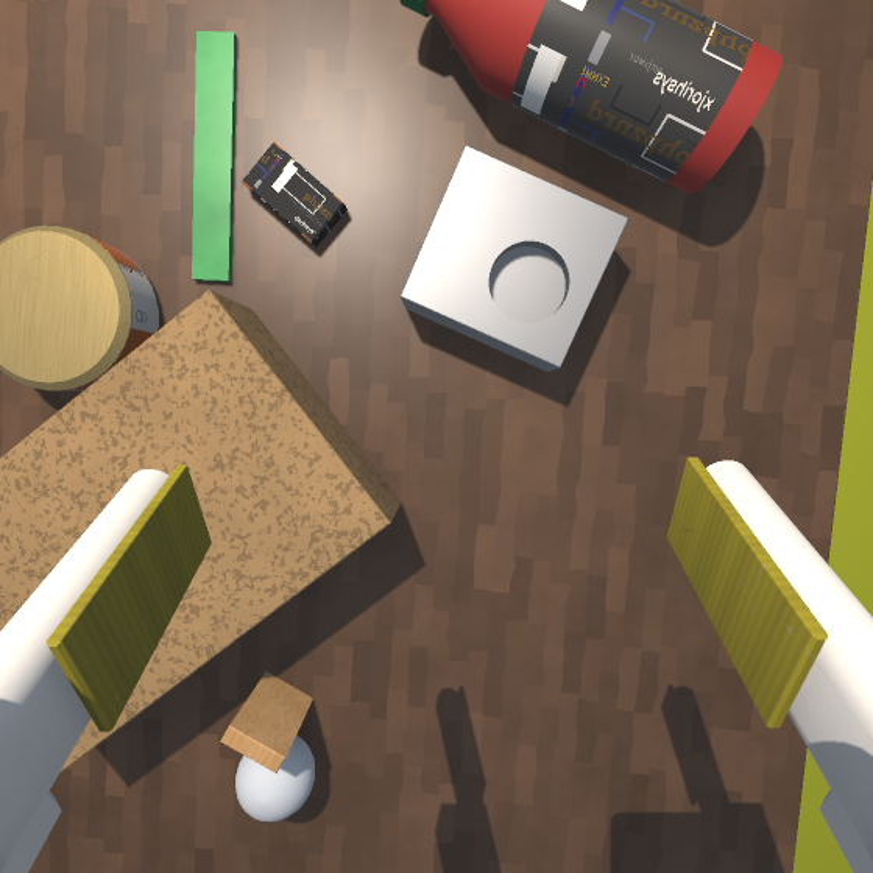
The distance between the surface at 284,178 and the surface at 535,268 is 14 cm.
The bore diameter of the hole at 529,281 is 4 cm.
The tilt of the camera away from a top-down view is 4 degrees.
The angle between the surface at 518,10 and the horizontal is 26 degrees.
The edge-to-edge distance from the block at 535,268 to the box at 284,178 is 5 cm.
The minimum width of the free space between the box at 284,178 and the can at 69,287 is 8 cm.
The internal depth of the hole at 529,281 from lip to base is 1 cm.
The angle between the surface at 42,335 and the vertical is 90 degrees.
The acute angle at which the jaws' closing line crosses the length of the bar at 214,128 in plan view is 86 degrees.
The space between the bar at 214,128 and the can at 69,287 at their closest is 2 cm.
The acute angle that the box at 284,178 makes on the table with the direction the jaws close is 42 degrees.
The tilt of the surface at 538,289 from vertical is 90 degrees.
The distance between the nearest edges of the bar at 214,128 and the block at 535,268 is 10 cm.
